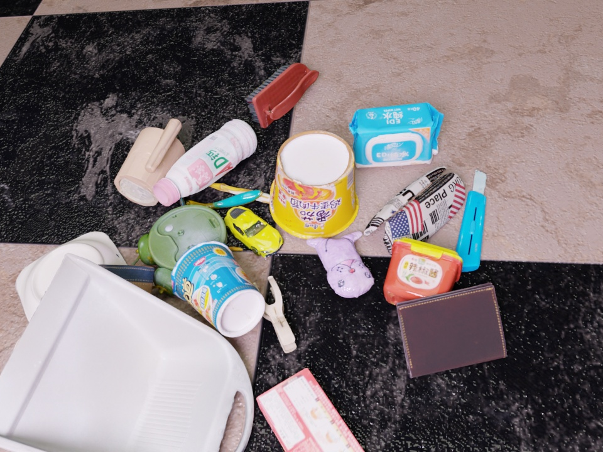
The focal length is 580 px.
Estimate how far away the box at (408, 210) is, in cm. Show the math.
Endpoints: (383, 242), (460, 177)
Physical size ~ 14.5 cm
Apparent size = sqrt((460 - 383)**2 + (242 - 177)**2) = 101 px
Distance = focal length * physical size / apparent size = 580 * 14.5 / 101 = 83.3 cm
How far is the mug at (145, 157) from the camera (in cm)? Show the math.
Endpoints: (174, 118), (130, 201)
Physical size ~ 15.2 cm
Apparent size = sqrt((174 - 130)**2 + (201 - 118)**2) = 94 px
Distance = focal length * physical size / apparent size = 580 * 15.2 / 94 = 93.8 cm
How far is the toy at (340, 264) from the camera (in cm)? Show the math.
Endpoints: (332, 238), (348, 298)
Physical size ~ 8.6 cm
Apparent size = sqrt((348 - 332)**2 + (298 - 238)**2) = 62 px
Distance = focal length * physical size / apparent size = 580 * 8.6 / 62 = 80.5 cm
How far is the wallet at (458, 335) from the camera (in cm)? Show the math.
Endpoints: (402, 341), (501, 319)
Physical size ~ 12.4 cm
Apparent size = sqrt((501 - 402)**2 + (341 - 319)**2) = 101 px
Distance = focal length * physical size / apparent size = 580 * 12.4 / 101 = 71.2 cm
